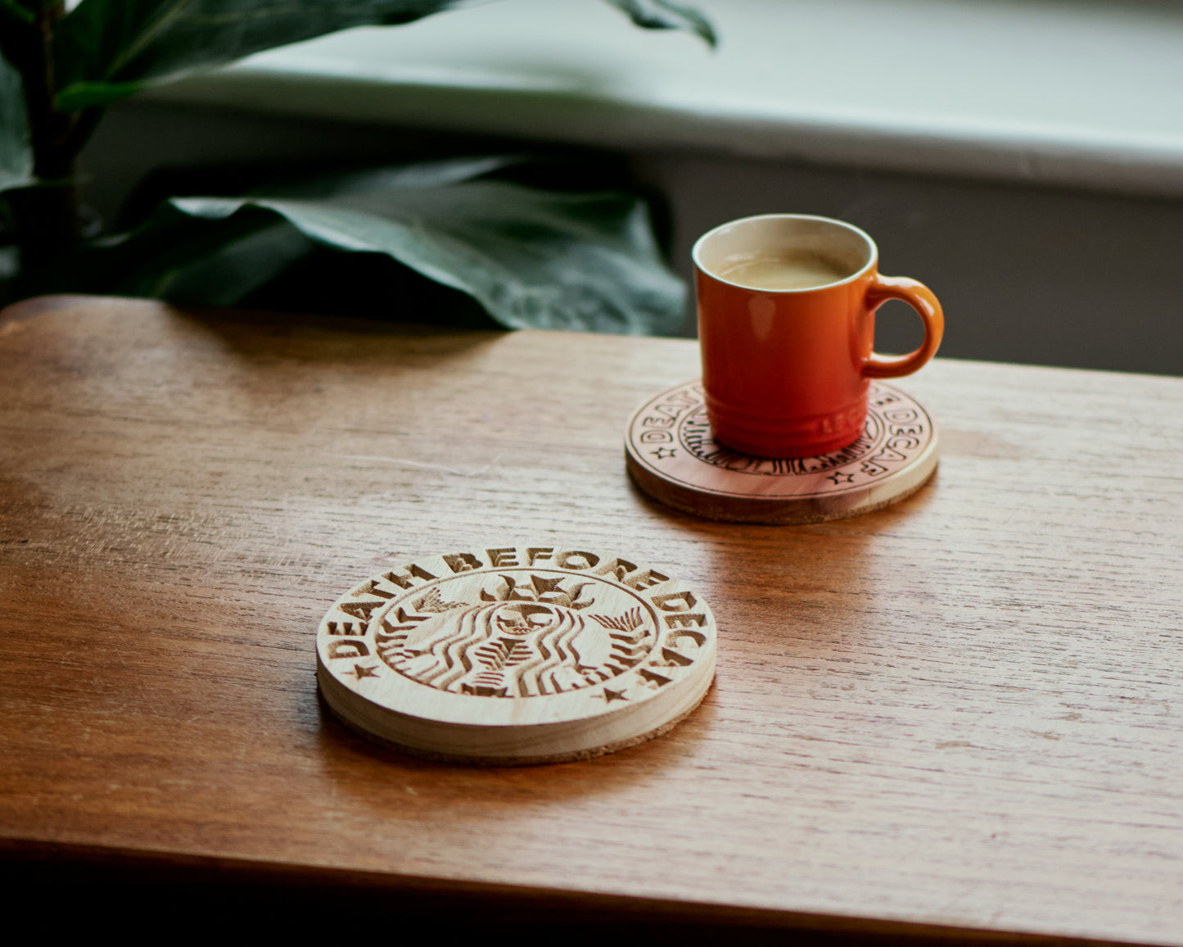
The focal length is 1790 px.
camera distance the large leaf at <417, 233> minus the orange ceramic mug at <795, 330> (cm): 14.4
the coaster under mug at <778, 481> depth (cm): 58.0
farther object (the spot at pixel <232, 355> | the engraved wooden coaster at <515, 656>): spot at pixel <232, 355>
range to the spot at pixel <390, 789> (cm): 47.0
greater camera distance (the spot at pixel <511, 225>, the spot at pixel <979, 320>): spot at pixel <979, 320>
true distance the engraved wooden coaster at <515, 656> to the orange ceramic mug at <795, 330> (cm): 14.9
